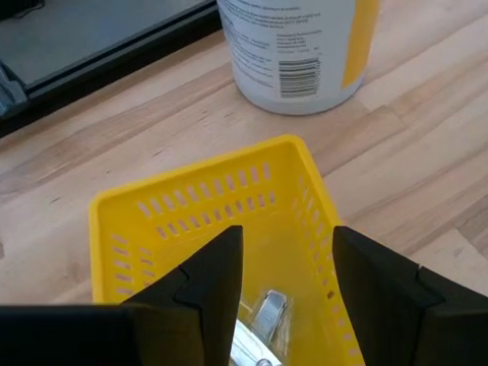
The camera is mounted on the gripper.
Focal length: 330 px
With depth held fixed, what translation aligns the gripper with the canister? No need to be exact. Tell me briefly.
About 1 centimeter to the right and 6 centimeters up.
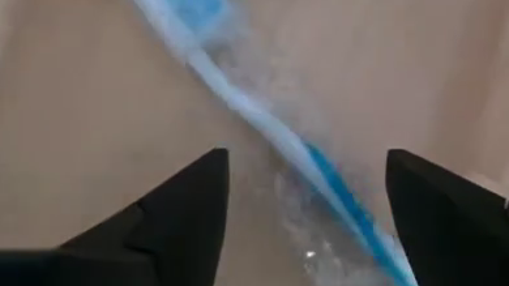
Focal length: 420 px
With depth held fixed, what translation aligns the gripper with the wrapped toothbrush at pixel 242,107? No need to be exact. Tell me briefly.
About 2 centimeters to the left and 1 centimeter up.
